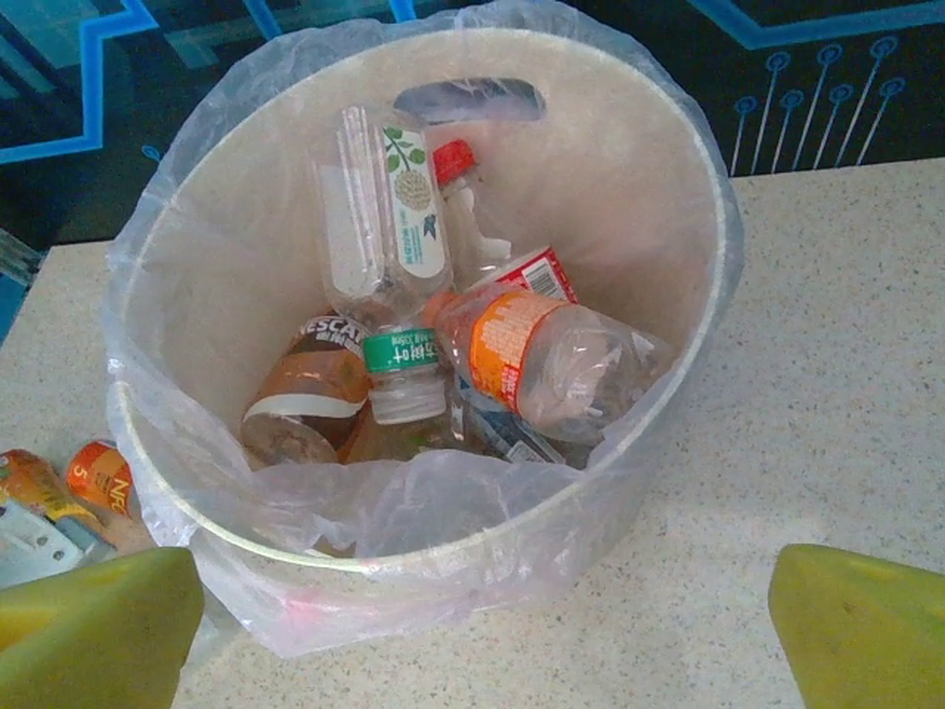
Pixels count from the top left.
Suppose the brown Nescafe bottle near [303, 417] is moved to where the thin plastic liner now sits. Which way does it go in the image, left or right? Right.
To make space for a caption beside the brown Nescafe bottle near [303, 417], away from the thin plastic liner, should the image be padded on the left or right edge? Left.
